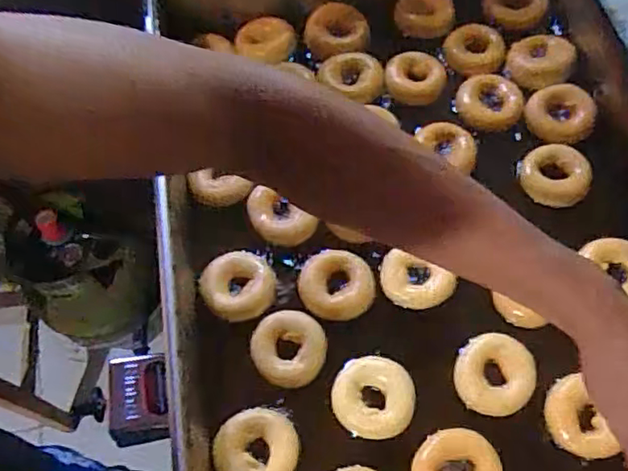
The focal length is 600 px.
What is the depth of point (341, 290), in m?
0.589
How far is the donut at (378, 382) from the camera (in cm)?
54.8
